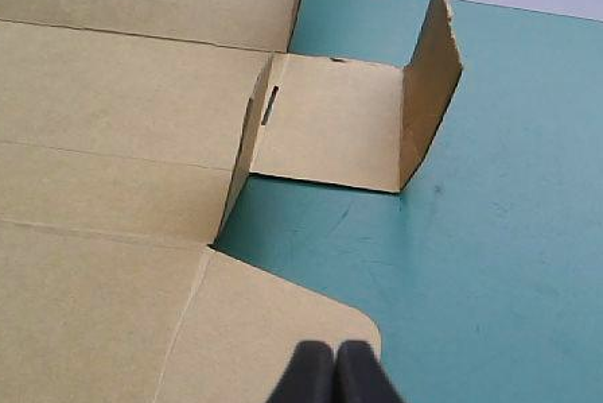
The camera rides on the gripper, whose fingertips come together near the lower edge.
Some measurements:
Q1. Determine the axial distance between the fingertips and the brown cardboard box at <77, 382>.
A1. The forward distance from the fingertips along the gripper's pointing direction to the brown cardboard box at <77, 382> is 158 mm.

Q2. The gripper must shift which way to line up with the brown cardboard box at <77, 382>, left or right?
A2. In this image, the brown cardboard box at <77, 382> sits on the gripper's left.

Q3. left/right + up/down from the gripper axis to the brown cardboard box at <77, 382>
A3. The alignment correction needed for the brown cardboard box at <77, 382> in the gripper frame is 116 mm to the left and 109 mm down.

